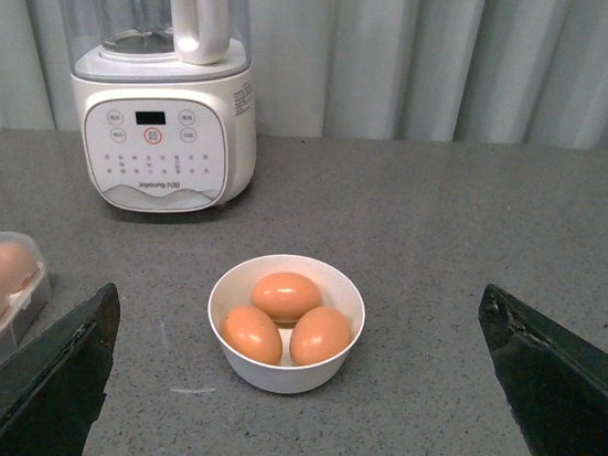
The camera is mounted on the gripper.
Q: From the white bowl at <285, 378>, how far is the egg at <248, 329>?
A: Around 4.2 cm, point to point.
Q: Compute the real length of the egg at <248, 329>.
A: Somewhere around 4.9 cm.
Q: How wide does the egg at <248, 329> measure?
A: My estimate is 3.5 cm.
